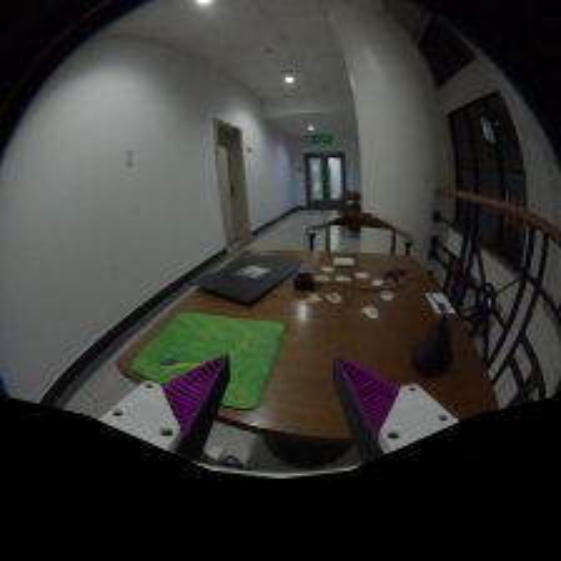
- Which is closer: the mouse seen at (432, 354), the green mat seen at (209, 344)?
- the mouse
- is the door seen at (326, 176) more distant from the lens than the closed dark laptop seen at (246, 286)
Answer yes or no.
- yes
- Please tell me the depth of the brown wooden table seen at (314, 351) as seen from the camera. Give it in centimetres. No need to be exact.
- 36 centimetres
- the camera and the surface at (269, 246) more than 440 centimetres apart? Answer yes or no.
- no
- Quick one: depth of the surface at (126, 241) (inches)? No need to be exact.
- 60 inches
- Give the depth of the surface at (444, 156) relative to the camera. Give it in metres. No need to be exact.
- 1.07 metres
